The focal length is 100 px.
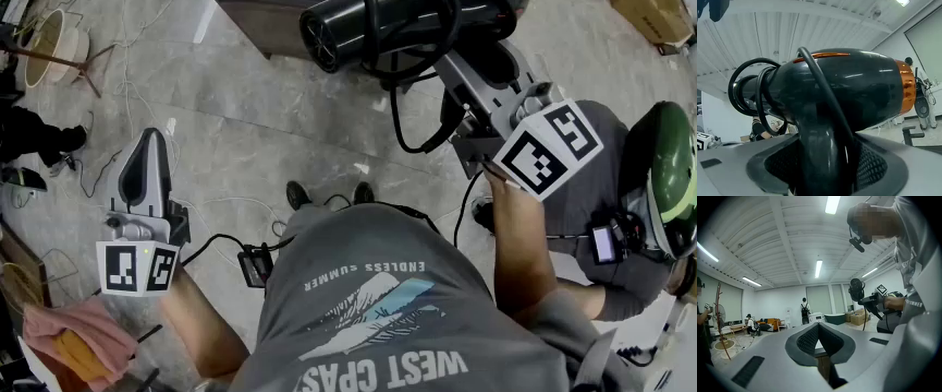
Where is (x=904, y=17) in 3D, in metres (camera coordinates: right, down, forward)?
(2.374, -2.190, 1.720)

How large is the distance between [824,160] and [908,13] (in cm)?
365.2

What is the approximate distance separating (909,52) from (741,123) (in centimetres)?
648.4

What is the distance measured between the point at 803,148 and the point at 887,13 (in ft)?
10.334

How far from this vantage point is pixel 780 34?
70.46 inches

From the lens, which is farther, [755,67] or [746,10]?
[755,67]

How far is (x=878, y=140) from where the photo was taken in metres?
0.070

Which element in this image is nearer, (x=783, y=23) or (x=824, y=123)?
(x=824, y=123)

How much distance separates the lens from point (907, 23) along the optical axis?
6.120ft

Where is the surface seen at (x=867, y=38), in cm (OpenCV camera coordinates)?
(154.6, -190.7, 270.1)

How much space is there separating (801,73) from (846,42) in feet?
10.675

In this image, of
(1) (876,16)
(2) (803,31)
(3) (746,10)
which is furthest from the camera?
(2) (803,31)

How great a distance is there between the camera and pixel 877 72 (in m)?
0.062

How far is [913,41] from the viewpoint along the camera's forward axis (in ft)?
6.392

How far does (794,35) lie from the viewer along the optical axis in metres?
1.943

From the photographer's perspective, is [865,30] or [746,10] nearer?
[746,10]

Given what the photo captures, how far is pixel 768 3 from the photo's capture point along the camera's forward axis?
0.980 meters

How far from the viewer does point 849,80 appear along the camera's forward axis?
6.3cm

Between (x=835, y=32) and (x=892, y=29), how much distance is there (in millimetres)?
1844

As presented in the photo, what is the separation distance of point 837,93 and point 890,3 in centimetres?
290.1

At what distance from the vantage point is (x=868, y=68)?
2.46 inches

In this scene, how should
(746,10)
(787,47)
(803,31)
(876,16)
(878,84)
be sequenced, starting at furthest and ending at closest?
(787,47)
(803,31)
(876,16)
(746,10)
(878,84)

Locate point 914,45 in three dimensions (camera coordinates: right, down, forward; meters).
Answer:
(2.789, -1.462, 1.960)
